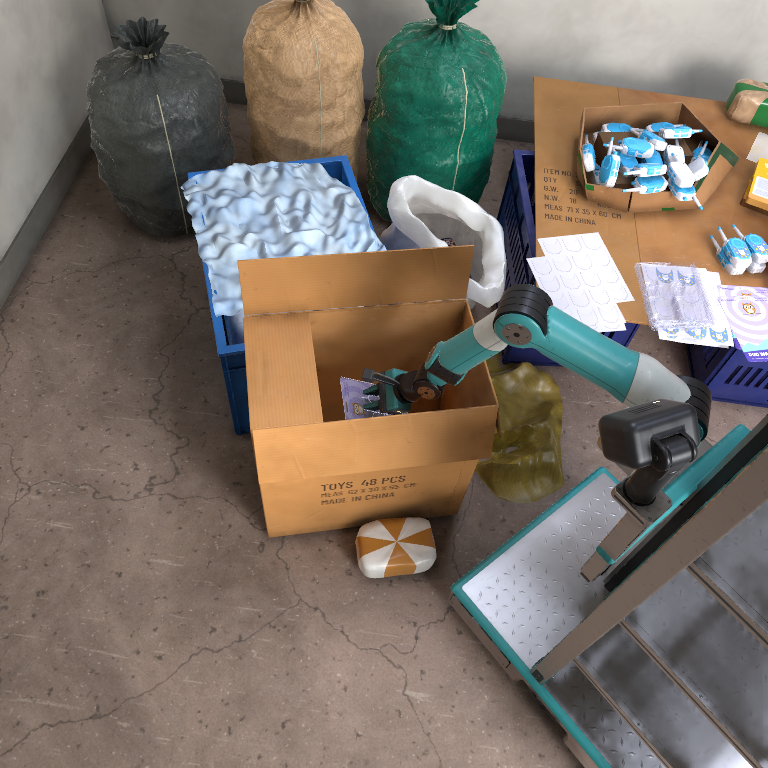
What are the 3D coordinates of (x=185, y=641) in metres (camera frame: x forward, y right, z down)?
(1.692, -0.480, 0.622)

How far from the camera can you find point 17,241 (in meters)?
2.259

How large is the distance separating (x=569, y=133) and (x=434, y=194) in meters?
0.510

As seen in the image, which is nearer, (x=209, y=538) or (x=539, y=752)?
(x=539, y=752)

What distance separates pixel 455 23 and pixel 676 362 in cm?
126.5

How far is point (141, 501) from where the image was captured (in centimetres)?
188.7

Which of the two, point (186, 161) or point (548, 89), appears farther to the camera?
point (548, 89)

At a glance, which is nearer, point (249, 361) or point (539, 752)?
point (249, 361)

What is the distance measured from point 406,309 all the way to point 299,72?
3.024 ft

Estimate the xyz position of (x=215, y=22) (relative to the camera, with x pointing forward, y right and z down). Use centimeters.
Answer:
(264.3, -63.6, -136.4)

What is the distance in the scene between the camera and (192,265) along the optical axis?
7.810ft

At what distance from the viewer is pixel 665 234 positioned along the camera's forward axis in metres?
1.973

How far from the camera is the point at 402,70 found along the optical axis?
6.854ft

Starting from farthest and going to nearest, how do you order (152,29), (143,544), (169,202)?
1. (169,202)
2. (152,29)
3. (143,544)

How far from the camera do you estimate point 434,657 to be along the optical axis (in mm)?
1713

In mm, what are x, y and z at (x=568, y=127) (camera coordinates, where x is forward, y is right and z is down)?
(2225, 586, -815)

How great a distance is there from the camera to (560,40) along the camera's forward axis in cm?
254.8

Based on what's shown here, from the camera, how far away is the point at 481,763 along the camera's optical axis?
5.215ft

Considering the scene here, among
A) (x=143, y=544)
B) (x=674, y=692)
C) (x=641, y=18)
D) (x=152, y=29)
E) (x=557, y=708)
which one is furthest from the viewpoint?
(x=641, y=18)

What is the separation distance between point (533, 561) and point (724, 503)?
951 mm

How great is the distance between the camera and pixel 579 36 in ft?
8.295

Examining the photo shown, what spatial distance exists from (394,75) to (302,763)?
1.875m

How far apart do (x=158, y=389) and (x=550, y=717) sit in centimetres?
138.5
